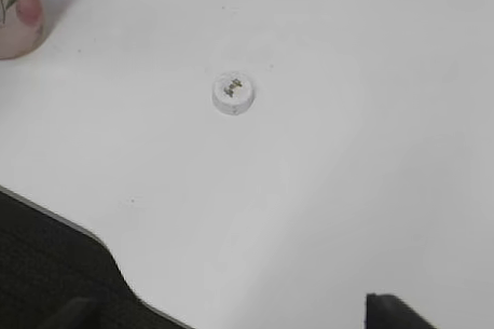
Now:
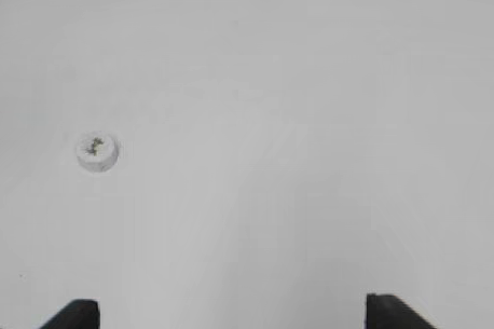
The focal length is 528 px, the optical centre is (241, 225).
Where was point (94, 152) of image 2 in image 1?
[231, 94]
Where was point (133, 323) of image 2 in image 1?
[228, 278]
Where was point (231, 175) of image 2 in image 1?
[364, 153]
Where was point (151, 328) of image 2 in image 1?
[245, 289]
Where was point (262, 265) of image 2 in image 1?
[372, 257]
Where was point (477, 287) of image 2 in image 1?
out of view
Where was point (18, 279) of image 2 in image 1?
[130, 204]
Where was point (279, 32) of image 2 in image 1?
[457, 6]
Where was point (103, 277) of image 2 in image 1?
[209, 224]
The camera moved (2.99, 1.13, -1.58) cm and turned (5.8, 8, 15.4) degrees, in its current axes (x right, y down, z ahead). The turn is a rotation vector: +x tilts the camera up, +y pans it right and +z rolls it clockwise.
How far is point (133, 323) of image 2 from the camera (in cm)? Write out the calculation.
Same point in image 1: (228, 278)
Lens distortion: small
Corrected for the turn = (228, 278) rotated by (-5.8, -8, -15.4) degrees = (176, 345)
Disparity in x = 176 - 133 = 43 px
Pixels from centre = 176 - 241 = -65 px
Depth = (focal length * move right - pixels from centre * move ahead) / disparity = (528 * 2.99 - (-65) * (-1.58)) / 43 = (1578.72 - 102.7) / 43 = 1476.02 / 43 = 34.3 cm
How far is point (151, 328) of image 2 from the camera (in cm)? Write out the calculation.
Same point in image 1: (245, 289)
Lens distortion: small
Corrected for the turn = (245, 289) rotated by (-5.8, -8, -15.4) degrees = (196, 351)
Disparity in x = 196 - 151 = 45 px
Pixels from centre = 196 - 241 = -45 px
Depth = (focal length * move right - pixels from centre * move ahead) / disparity = (528 * 2.99 - (-45) * (-1.58)) / 45 = (1578.72 - 71.1) / 45 = 1507.62 / 45 = 33.5 cm
